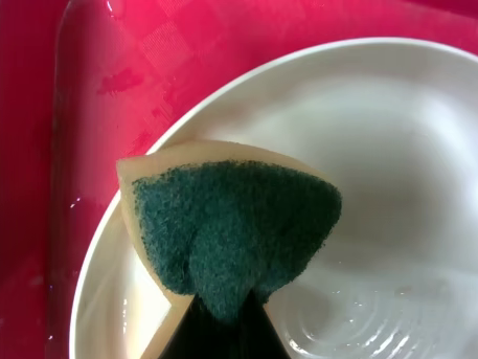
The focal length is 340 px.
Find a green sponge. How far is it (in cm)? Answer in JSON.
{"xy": [237, 218], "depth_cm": 8.5}
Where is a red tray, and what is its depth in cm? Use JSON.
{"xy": [118, 59], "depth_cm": 10.1}
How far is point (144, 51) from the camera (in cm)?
10.2
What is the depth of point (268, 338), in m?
0.067
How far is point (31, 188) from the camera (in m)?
0.101
